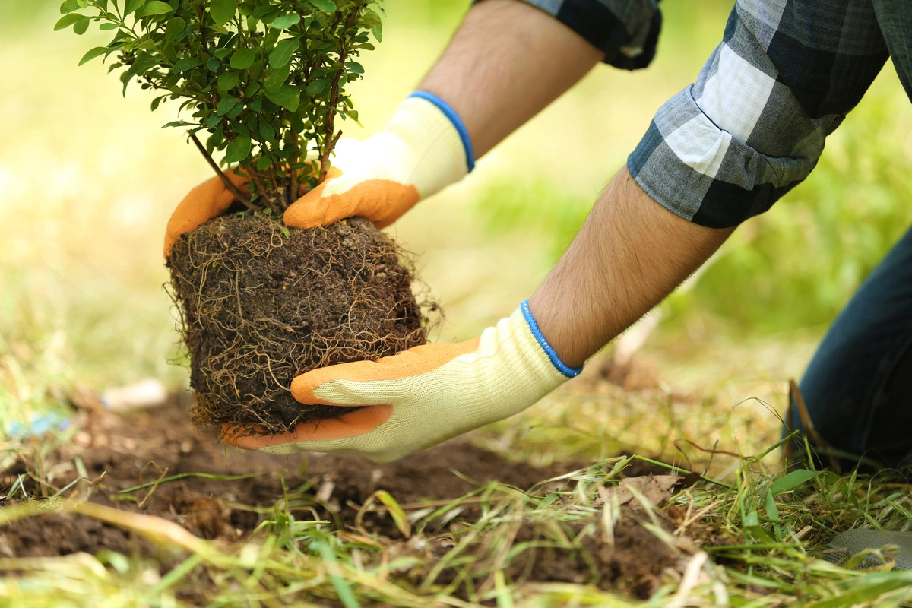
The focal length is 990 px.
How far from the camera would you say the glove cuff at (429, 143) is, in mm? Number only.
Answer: 680
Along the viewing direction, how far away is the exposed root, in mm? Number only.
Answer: 567
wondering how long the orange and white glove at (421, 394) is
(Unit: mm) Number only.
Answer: 213
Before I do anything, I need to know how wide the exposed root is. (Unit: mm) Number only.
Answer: 136
